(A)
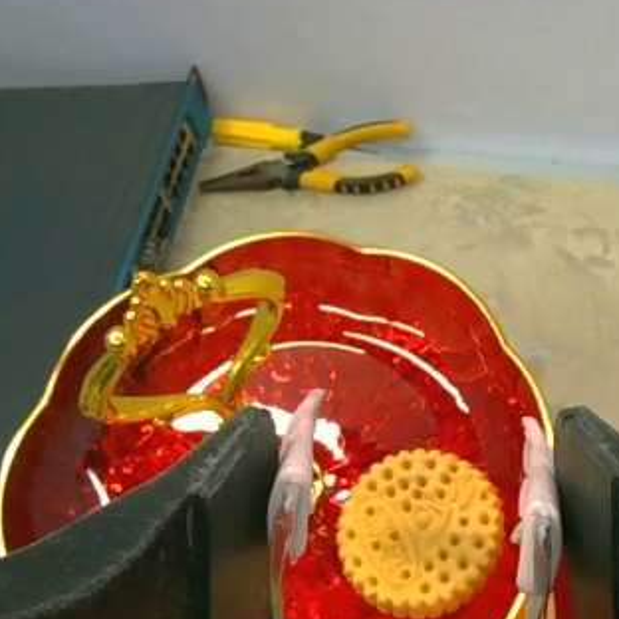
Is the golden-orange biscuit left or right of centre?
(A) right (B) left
(A) right
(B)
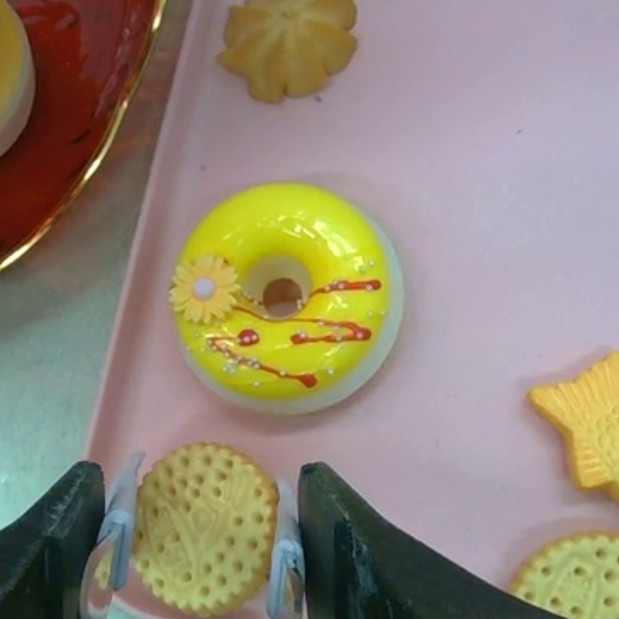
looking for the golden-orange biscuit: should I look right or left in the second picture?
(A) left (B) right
(A) left
